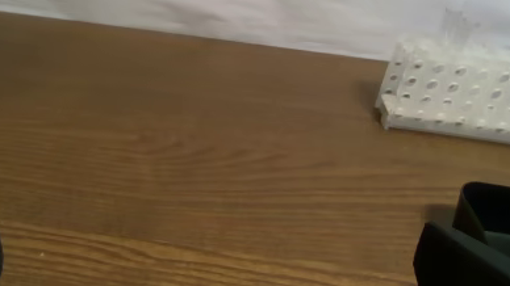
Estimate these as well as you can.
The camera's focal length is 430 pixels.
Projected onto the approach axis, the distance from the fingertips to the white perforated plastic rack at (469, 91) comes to 331 millimeters.
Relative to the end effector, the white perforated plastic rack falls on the right.
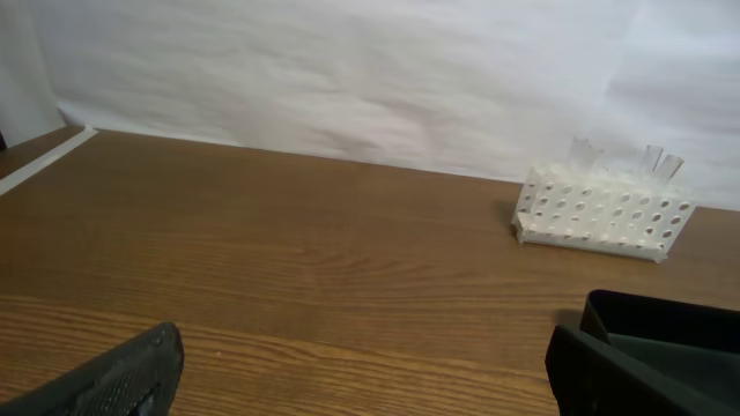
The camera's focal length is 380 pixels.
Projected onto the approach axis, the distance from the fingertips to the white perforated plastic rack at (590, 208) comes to 332 millimeters.
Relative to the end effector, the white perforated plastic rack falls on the right.
